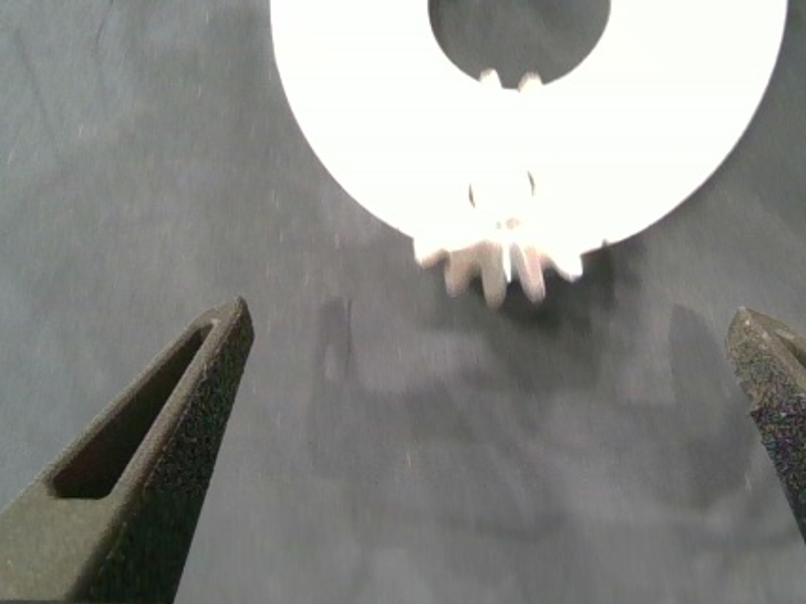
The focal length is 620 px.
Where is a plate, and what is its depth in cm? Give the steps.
Pixel: (364, 114)
Endpoints: (305, 137), (740, 137)
Size in the image = 740 - 305 = 435 px
Actual size ≈ 12.1 cm
Depth = focal length · actual size / size in the image = 620 · 12.1 / 435 = 17.2 cm
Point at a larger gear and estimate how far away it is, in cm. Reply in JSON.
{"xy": [500, 256], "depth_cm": 14.6}
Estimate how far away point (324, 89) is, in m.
0.17
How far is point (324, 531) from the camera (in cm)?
19.6
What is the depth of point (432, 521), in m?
0.19
